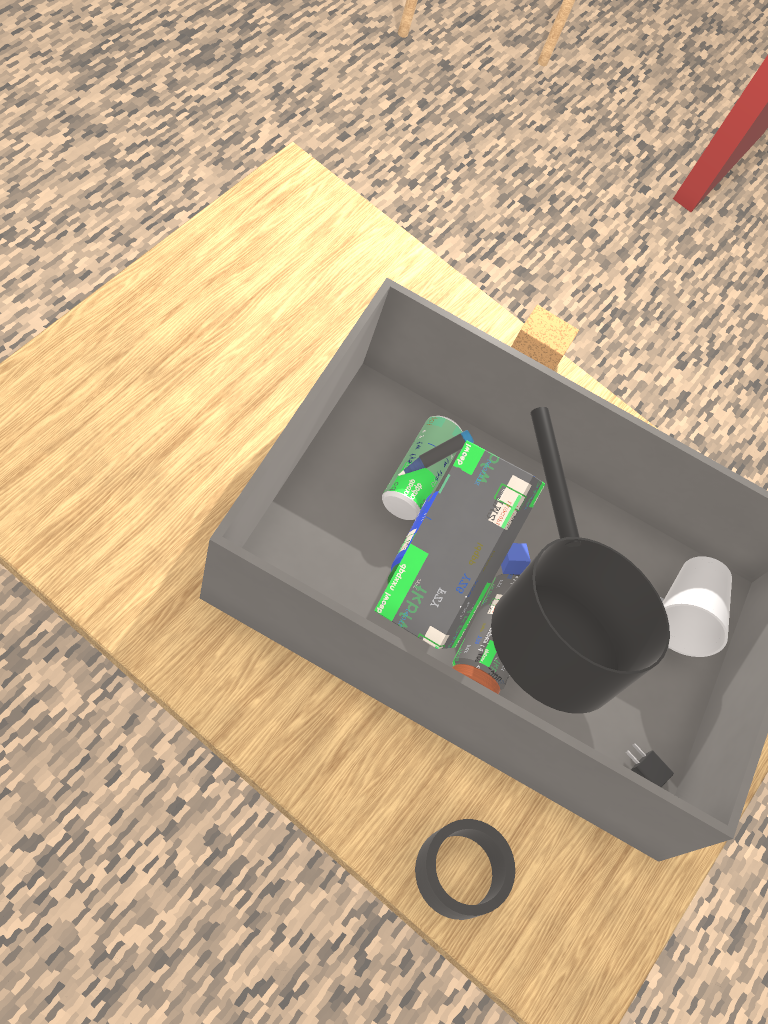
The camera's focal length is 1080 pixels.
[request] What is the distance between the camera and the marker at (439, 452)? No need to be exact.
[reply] 1.3 m
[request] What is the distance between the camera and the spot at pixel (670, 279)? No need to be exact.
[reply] 2.6 m
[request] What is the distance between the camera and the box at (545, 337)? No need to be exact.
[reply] 1.4 m
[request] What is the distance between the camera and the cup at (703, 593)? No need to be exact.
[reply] 1.3 m
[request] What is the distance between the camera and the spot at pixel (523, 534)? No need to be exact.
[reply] 1.4 m
